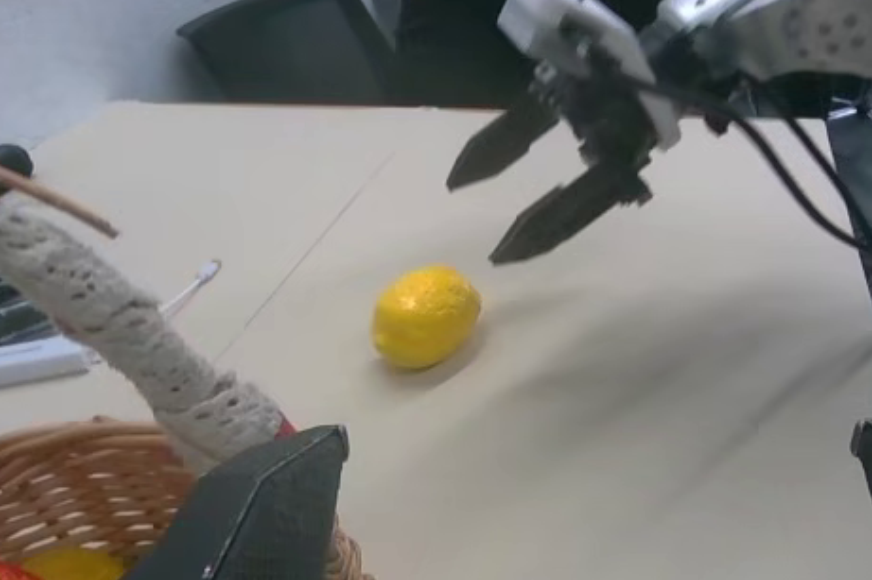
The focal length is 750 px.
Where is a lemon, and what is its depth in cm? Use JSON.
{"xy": [426, 314], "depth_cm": 40.6}
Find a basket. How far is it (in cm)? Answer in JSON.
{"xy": [103, 484], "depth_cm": 28.3}
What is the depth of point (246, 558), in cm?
6.8
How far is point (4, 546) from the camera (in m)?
0.276
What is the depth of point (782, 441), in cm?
37.0
